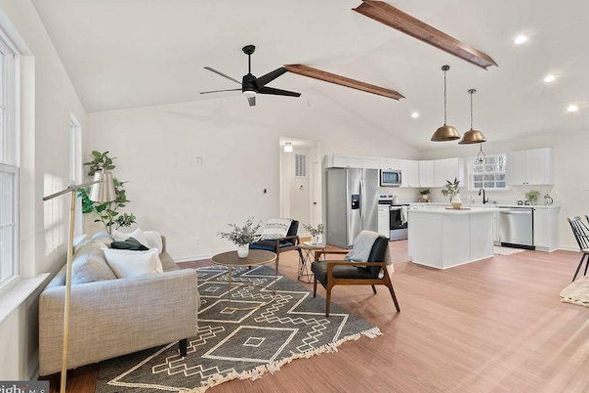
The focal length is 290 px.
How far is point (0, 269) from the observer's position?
1.72 meters

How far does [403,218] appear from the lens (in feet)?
23.6

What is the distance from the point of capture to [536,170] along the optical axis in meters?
6.00

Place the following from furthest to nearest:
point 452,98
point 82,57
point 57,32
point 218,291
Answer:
1. point 452,98
2. point 218,291
3. point 82,57
4. point 57,32

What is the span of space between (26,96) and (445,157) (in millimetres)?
8392

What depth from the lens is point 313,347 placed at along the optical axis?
228cm

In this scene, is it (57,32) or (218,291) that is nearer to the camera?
(57,32)

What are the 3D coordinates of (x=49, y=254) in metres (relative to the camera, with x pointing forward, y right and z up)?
(2.32, -1.94, -0.46)

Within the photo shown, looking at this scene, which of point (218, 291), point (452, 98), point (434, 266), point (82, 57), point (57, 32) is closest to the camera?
point (57, 32)

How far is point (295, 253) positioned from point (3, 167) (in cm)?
448

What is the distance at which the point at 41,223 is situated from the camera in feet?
6.79

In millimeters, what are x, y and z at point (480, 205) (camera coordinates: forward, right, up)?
(6510, 4100, -202)

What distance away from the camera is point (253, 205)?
5.72 meters

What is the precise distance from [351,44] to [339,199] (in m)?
3.34

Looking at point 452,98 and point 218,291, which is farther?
point 452,98

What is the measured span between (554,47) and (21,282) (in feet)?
19.6

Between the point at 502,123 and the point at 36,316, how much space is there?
7438mm

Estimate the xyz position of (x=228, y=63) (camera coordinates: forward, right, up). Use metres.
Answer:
(3.50, -0.80, 1.60)

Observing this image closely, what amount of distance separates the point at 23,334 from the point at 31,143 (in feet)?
3.86

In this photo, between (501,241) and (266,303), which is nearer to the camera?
(266,303)

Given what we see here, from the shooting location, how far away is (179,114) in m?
5.03

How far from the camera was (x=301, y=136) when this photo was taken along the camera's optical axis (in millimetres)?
6345

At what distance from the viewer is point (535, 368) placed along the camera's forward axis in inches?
79.6
